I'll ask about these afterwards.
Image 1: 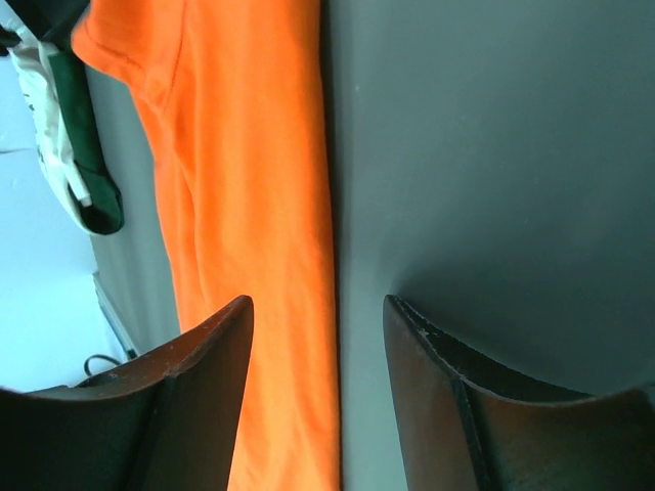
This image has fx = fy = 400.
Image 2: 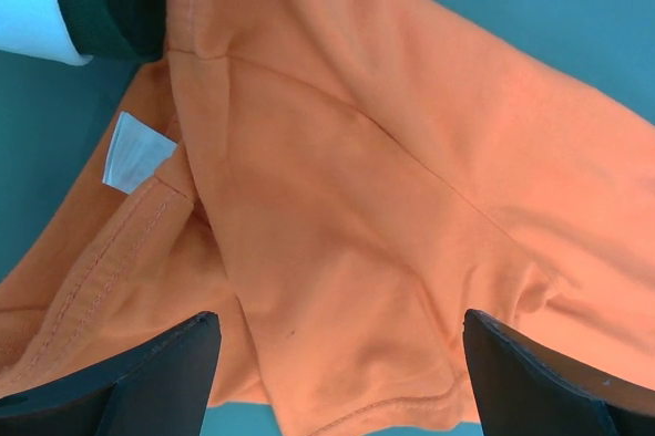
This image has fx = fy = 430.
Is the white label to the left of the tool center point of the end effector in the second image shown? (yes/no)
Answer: yes
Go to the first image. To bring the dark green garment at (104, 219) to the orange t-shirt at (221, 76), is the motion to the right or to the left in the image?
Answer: right
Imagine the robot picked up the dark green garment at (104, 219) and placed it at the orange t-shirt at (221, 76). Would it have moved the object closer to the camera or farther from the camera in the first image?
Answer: closer
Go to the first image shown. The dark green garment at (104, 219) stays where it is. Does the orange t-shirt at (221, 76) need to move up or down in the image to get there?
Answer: down
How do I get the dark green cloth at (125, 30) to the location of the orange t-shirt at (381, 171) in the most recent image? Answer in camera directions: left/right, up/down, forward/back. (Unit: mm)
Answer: 85mm to the right, 34mm down, 50mm forward
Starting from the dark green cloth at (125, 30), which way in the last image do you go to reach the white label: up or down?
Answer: down
